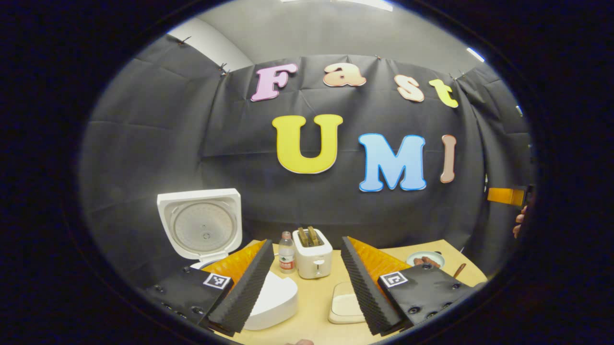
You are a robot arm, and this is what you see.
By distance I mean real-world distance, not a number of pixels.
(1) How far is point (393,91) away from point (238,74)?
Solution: Approximately 108.1 cm
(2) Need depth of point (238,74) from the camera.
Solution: Approximately 81.1 cm
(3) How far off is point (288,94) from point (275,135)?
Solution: Approximately 30.4 cm
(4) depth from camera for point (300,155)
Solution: Approximately 77.1 cm
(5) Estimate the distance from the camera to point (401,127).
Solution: Approximately 69.4 cm
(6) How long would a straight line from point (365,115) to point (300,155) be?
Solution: Approximately 43.2 cm
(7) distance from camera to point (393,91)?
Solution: Approximately 68.4 cm
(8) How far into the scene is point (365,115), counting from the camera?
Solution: Approximately 72.2 cm
